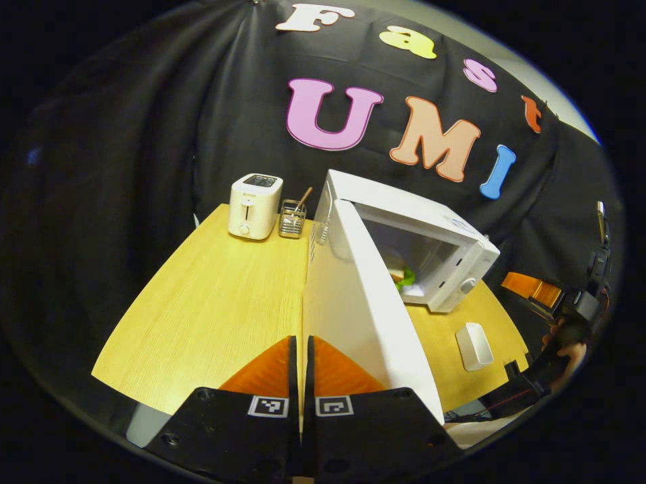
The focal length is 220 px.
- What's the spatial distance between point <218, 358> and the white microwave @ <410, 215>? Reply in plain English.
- Estimated: 42.8 cm.
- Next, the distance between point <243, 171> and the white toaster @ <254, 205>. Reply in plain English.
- Roughly 29.5 cm.
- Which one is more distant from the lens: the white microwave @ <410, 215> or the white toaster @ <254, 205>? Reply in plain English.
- The white toaster, by depth.
